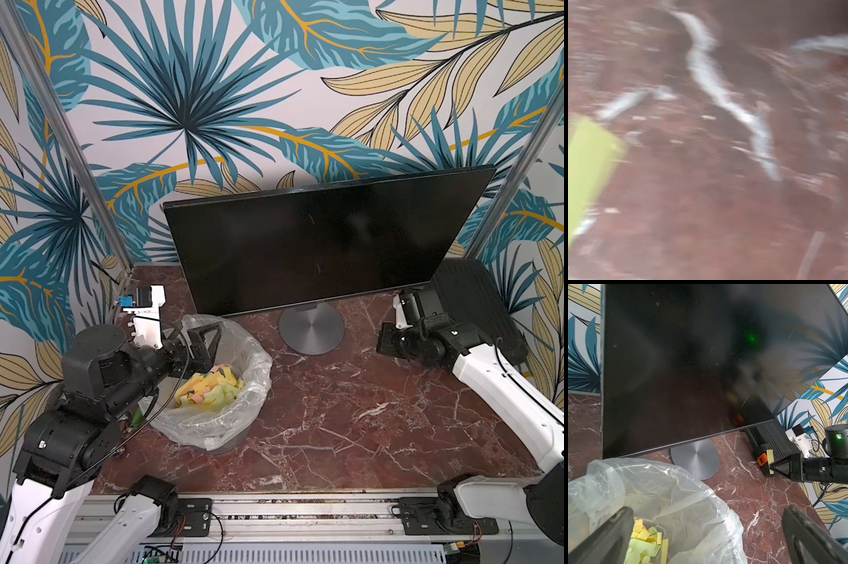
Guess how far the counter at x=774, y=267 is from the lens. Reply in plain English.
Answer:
The camera depth at the counter at x=774, y=267 is 26.7 cm.
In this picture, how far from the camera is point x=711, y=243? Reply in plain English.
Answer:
The range from the camera to point x=711, y=243 is 26.4 cm.
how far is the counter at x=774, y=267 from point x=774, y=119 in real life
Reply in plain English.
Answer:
The distance from point x=774, y=119 to the counter at x=774, y=267 is 8.2 cm.
